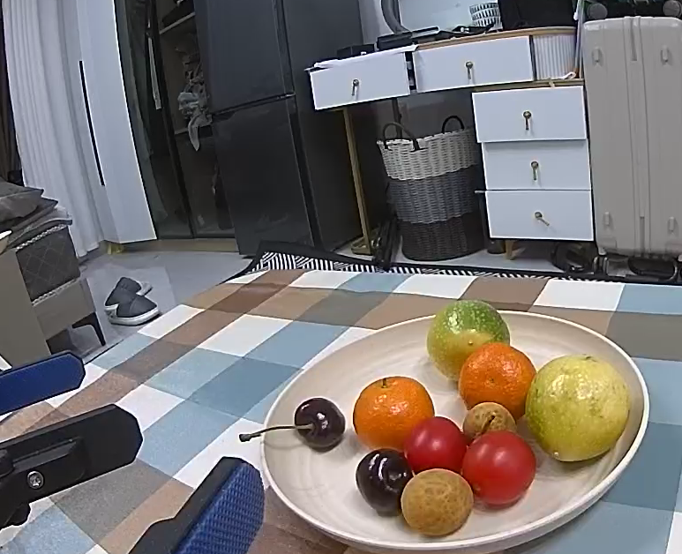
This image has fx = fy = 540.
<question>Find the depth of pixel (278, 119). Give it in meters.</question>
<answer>The camera is 2.320m from pixel (278, 119).</answer>
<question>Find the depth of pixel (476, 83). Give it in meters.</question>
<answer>The camera is 1.762m from pixel (476, 83).</answer>
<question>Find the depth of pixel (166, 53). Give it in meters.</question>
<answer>The camera is 2.857m from pixel (166, 53).</answer>
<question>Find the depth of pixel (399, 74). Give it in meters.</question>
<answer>The camera is 1.934m from pixel (399, 74).</answer>
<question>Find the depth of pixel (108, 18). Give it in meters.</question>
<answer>The camera is 3.044m from pixel (108, 18).</answer>
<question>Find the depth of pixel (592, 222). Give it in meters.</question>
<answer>The camera is 1.703m from pixel (592, 222).</answer>
